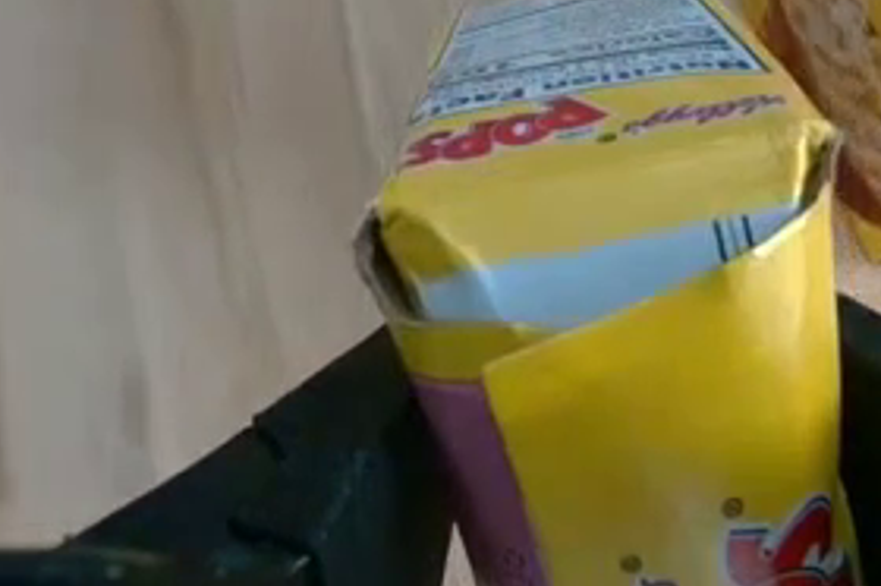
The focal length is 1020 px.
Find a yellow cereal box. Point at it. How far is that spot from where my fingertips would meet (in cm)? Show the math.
Where the fingertips would meet: at (646, 333), depth ≈ 10.9 cm
Yellow cereal box: at (605, 222), depth ≈ 7.3 cm
Forward = object depth − fingertip depth = 7.3 − 10.9 = -3.6 cm
Right of the fingertips ≈ -0.6 cm
Down from the fingertips ≈ -1.4 cm
Distance = √(forward² + right² + down²) = √((-3.6)² + (-0.6)² + (-1.4)²) = 3.9 cm
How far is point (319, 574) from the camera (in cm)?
6.0
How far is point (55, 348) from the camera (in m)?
0.329
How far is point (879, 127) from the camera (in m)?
0.208
